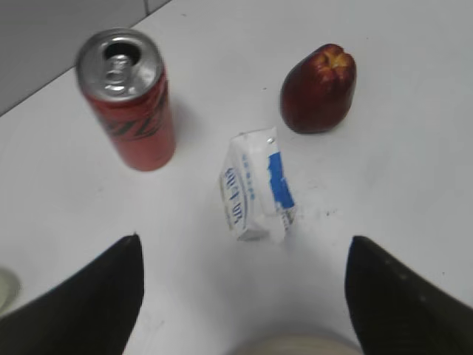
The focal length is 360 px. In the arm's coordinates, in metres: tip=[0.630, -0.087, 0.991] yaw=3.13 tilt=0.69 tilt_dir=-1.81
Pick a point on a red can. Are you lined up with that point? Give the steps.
Red can: at (120, 70)
Where the gripper would land if lowered straight down: (198, 276)
Offset right in the image ≈ -0.059 m
Offset up in the image ≈ 0.112 m
Image right, in the arm's axes = (cos(yaw), sin(yaw)) = (cos(3.13), sin(3.13)) = (-1.000, 0.012)
Image up, in the arm's axes = (-sin(yaw), cos(yaw)) = (-0.012, -1.000)
Move = offset right · image right + offset up · image up = -0.059 · (-1.000, 0.012) + 0.112 · (-0.012, -1.000) = (0.058, -0.113) m
Target = tip + move = (0.630, -0.087) + (0.058, -0.113) = (0.688, -0.200) m
Distance to move = √(0.058² + (-0.113)²) = 0.127 m
Lined up (within 0.02 m)? 0.127 ≥ 0.02, so no
